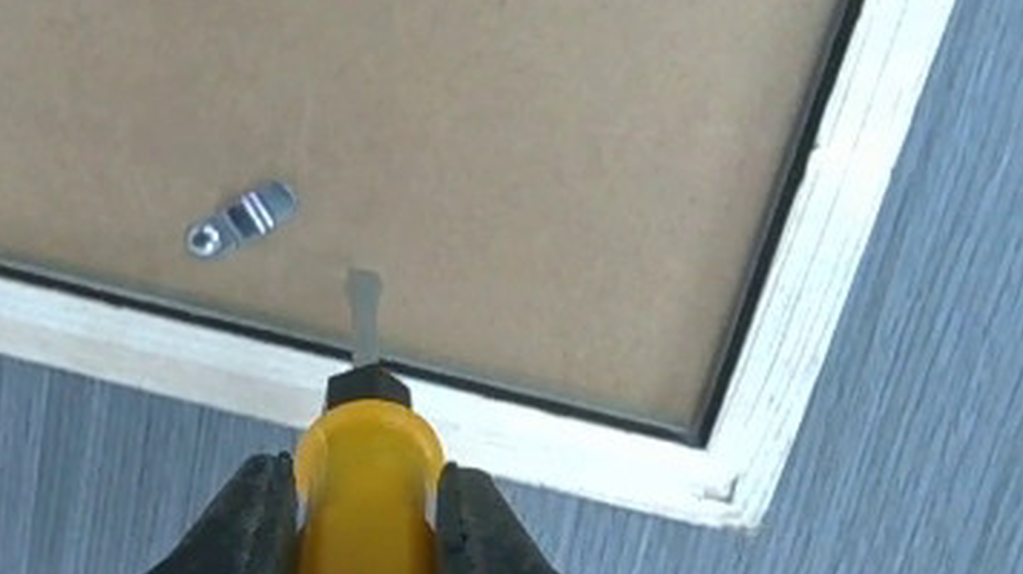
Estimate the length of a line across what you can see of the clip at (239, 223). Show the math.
True span ≈ 2.4 cm
Endpoints: (190, 254), (292, 190)
Apparent span = √((292 - 190)² + (254 - 190)²) = 120 px
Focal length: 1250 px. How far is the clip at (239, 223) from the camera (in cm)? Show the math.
Depth = focal length × true span / apparent span = 1250 × 2.4 / 120 = 25.0 cm
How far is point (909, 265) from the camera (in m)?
0.241
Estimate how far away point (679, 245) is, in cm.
23.4
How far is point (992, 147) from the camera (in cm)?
23.3
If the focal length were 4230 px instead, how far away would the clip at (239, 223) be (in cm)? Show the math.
Depth = focal length × true span / apparent span = 4230 × 2.4 / 120 = 84.6 cm
